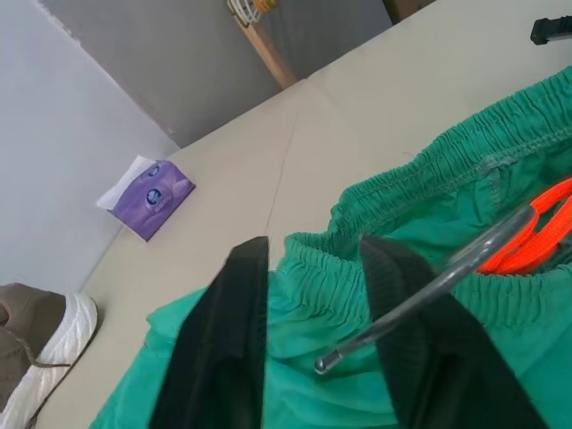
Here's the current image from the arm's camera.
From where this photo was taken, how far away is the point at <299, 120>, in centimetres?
51.6 cm
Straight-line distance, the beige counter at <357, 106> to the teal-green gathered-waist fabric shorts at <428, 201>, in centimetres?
26.8 cm
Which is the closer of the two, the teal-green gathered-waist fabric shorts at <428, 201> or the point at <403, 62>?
The teal-green gathered-waist fabric shorts at <428, 201>
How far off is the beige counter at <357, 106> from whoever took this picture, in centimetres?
43.9 cm
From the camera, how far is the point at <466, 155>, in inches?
7.5 in
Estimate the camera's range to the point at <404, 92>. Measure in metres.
0.395 m
